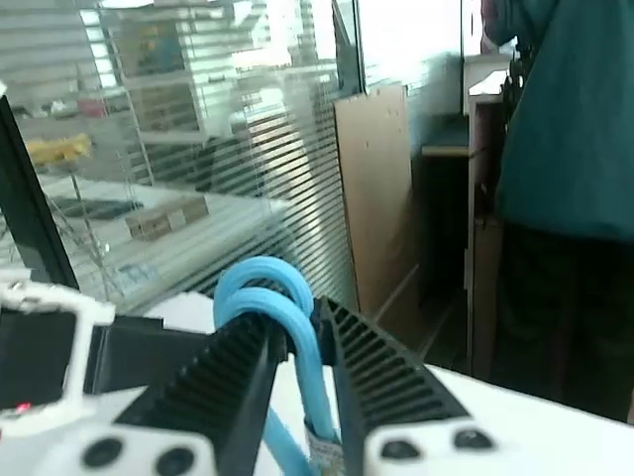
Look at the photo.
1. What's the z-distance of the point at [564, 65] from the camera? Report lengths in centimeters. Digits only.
79.0
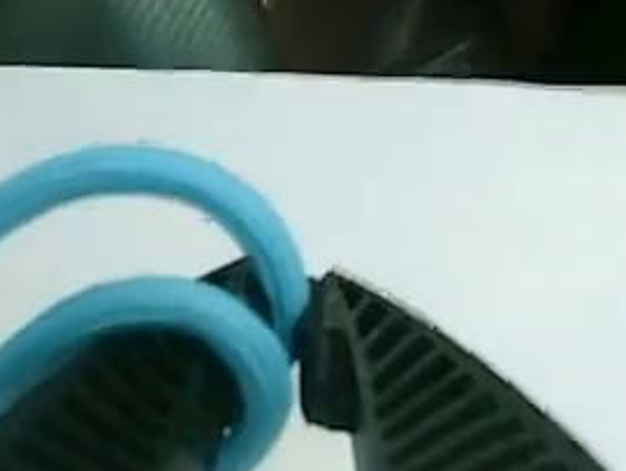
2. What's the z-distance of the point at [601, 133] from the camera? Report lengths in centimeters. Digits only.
47.6
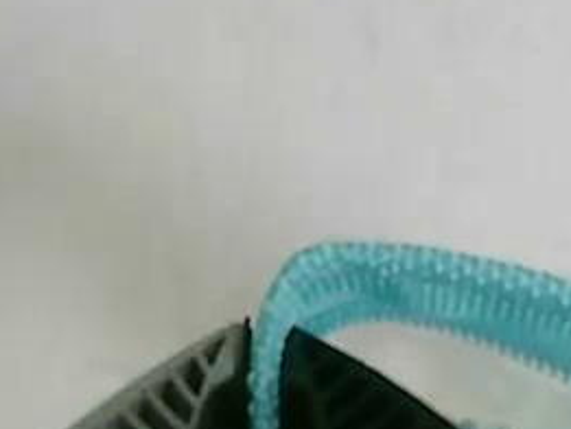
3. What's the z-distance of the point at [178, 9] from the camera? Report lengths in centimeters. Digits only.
30.1
